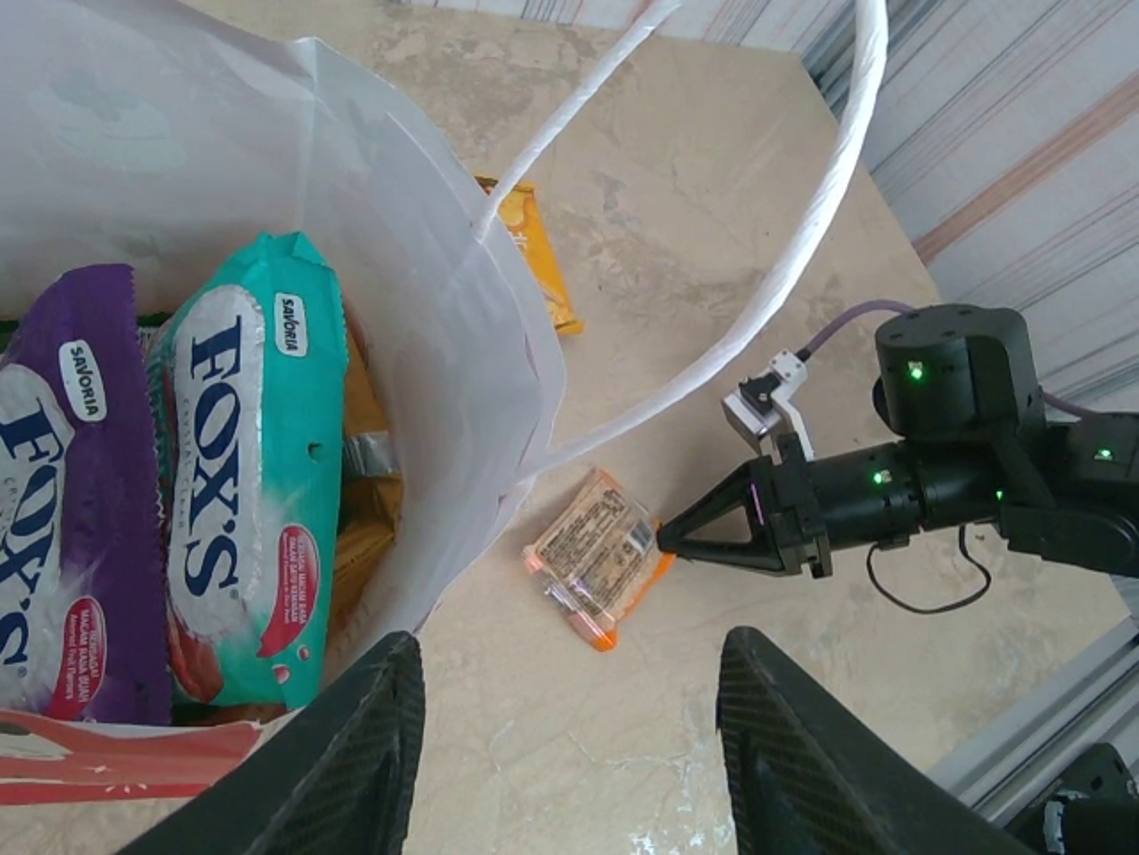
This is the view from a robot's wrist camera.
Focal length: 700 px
<question>Stitching this image onto the left end of a panorama, would the teal packet at (246, 364) sit nearer the stitch line than the far edge?</question>
<answer>No.</answer>
<question>If I nudge the purple packet at (80, 560) away from the orange-yellow snack packet at (595, 560), which way does it travel in the photo, right or left?</question>
<answer>Left.</answer>
<question>If we keep only the pixel columns to the right of the orange-yellow snack packet at (595, 560)'s center, is the purple packet at (80, 560)'s center kept?</question>
<answer>No.</answer>
<question>Sorting the image centre and the teal packet at (246, 364) by x descending, which comes first, the centre or the object?</question>
<answer>The centre.</answer>
<question>First claim: the orange-yellow snack packet at (595, 560) is closer to the camera than the purple packet at (80, 560). Second claim: the purple packet at (80, 560) is closer to the camera than the orange-yellow snack packet at (595, 560). Which should be accepted, the first claim or the second claim?</question>
<answer>The second claim.</answer>
<question>For which would a laser rangefinder at the camera measure a longer light flight time: the orange-yellow snack packet at (595, 560) or the teal packet at (246, 364)?</question>
<answer>The orange-yellow snack packet.</answer>
